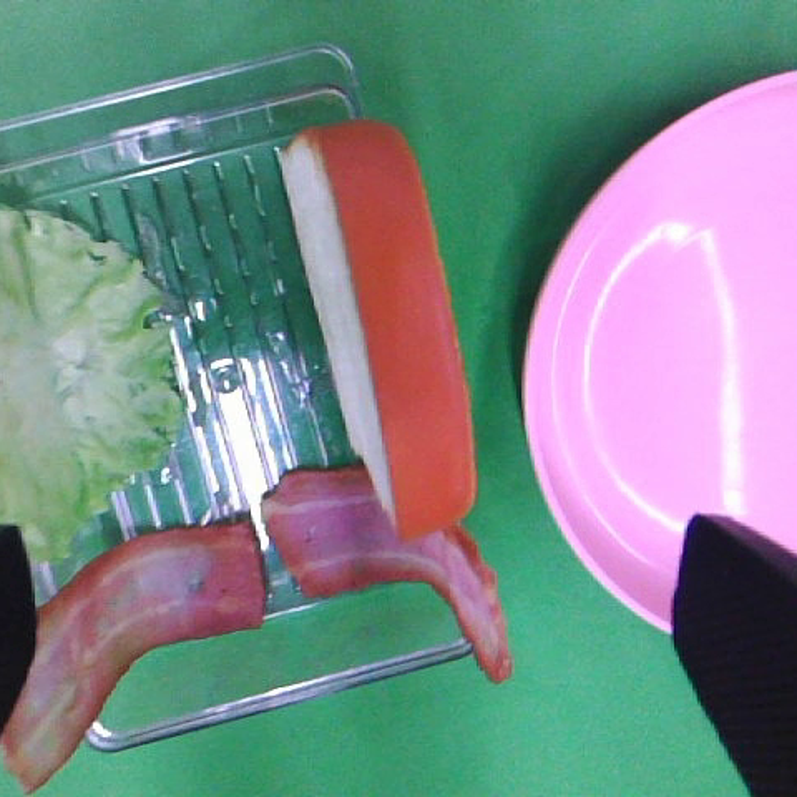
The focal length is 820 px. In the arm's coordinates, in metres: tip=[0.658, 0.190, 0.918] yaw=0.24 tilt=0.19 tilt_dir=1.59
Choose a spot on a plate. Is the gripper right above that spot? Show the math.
Plate: at (708, 349)
Going straight down, the gripper lands at: (322, 357)
Offset right in the image ≈ 0.143 m
Offset up in the image ≈ 0.005 m
Image right, in the arm's axes = (cos(yaw), sin(yaw)) = (cos(0.24), sin(0.24)) = (0.971, 0.238)
Image up, in the arm's axes = (-sin(yaw), cos(yaw)) = (-0.238, 0.971)
Move = offset right * image right + offset up * image up = 0.143 * (0.971, 0.238) + 0.005 * (-0.238, 0.971) = (0.138, 0.039) m
New position = tip + move = (0.658, 0.190) + (0.138, 0.039) = (0.796, 0.229) m
Distance to move = sqrt(0.138^2 + 0.039^2) = 0.143 m
Lined up (within 0.02 m)? 0.143 >= 0.02, so no
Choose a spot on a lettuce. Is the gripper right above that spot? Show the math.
Lettuce: at (47, 399)
Going straight down, the gripper lands at: (322, 357)
Offset right in the image ≈ -0.094 m
Offset up in the image ≈ -0.013 m
Image right, in the arm's axes = (cos(yaw), sin(yaw)) = (cos(0.24), sin(0.24)) = (0.971, 0.238)
Image up, in the arm's axes = (-sin(yaw), cos(yaw)) = (-0.238, 0.971)
Move = offset right * image right + offset up * image up = -0.094 * (0.971, 0.238) + (-0.013) * (-0.238, 0.971) = (-0.088, -0.035) m
New position = tip + move = (0.658, 0.190) + (-0.088, -0.035) = (0.570, 0.155) m
Distance to move = sqrt((-0.088)^2 + (-0.035)^2) = 0.095 m
Lined up (within 0.02 m)? 0.095 >= 0.02, so no
